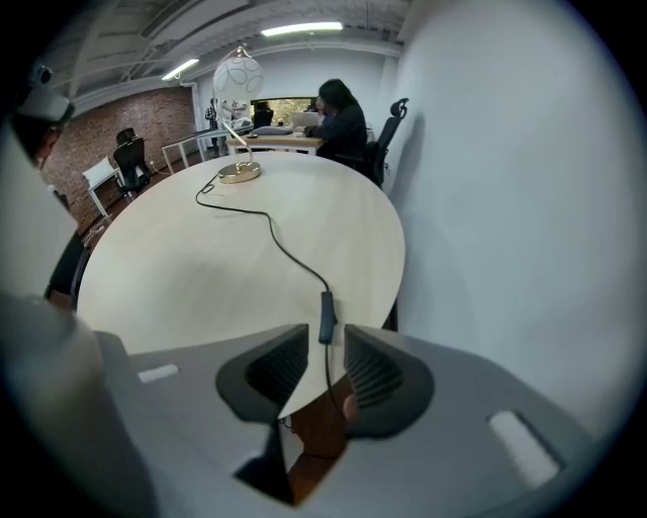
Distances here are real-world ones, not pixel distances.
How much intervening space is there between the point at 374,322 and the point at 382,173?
139.8cm

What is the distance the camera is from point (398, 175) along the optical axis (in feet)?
4.005

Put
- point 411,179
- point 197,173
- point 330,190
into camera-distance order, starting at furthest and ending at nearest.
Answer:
point 411,179, point 197,173, point 330,190

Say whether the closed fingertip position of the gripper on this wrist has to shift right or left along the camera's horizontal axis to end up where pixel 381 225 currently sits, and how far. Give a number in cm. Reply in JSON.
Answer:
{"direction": "right", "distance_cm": 12.4}

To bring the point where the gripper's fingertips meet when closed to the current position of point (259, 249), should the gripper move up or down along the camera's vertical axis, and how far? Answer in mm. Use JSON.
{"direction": "up", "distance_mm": 60}

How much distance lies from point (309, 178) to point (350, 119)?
84.4 centimetres

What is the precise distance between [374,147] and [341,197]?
1081 millimetres

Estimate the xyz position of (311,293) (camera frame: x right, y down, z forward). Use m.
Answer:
(-0.019, 0.052, 0.193)

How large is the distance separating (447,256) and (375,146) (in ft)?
3.543

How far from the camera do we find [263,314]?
0.168 m

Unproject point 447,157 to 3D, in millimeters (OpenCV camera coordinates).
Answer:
(557, -445, 519)

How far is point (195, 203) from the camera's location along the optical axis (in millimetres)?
320

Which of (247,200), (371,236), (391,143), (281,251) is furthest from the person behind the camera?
(391,143)

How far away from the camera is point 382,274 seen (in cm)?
22.3

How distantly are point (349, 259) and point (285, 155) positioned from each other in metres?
0.641

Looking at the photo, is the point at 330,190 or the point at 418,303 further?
the point at 418,303

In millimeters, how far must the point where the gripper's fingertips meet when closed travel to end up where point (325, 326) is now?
48

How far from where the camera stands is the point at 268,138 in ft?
3.063

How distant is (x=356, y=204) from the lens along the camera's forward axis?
0.354 metres

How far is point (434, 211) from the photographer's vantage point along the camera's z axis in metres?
0.618

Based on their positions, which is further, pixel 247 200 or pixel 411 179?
pixel 411 179

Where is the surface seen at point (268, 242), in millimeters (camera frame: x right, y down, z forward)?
(-98, -20, 248)

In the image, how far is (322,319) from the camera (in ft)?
0.504

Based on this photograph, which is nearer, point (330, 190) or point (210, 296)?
point (210, 296)

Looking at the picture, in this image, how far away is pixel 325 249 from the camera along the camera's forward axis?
24.8 cm

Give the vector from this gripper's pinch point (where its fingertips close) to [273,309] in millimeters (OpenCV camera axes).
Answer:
(-57, 14, 68)

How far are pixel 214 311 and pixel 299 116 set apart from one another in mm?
1889
